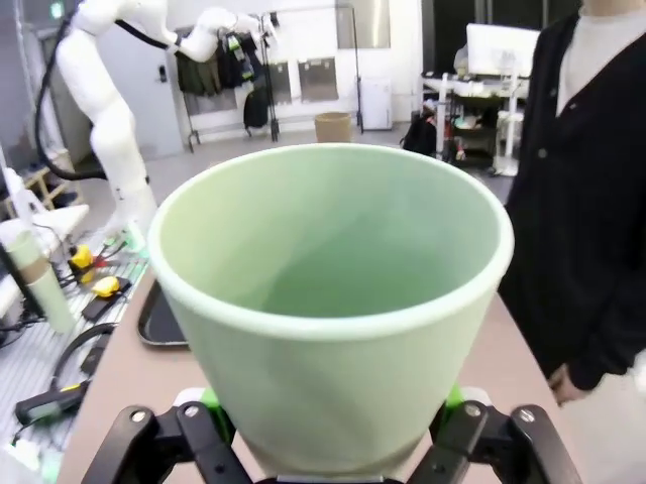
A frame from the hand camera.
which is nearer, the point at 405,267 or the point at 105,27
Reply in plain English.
Should be the point at 405,267.
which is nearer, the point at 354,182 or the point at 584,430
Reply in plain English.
Should be the point at 354,182.
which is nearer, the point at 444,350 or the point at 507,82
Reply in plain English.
Should be the point at 444,350.
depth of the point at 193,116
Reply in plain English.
Somewhere near 159.5 inches.
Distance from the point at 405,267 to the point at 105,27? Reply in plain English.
38.0 inches or so.
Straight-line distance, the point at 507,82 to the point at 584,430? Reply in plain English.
I get 111.3 inches.
